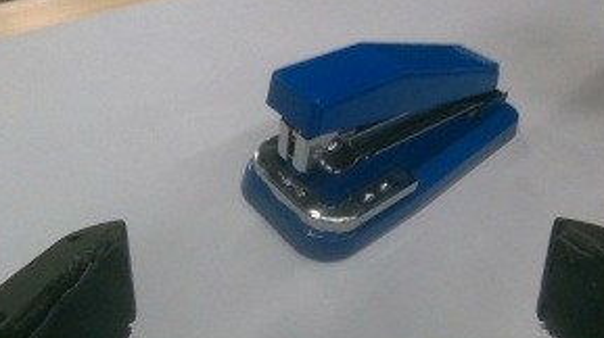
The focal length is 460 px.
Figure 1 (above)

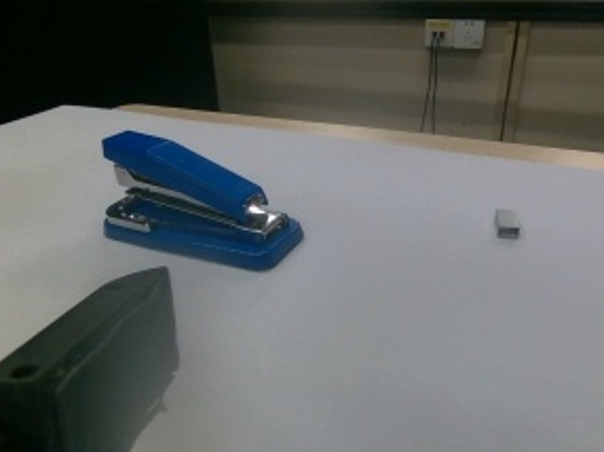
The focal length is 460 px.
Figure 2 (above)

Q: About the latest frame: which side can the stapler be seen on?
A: left
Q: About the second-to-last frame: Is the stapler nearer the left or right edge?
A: right
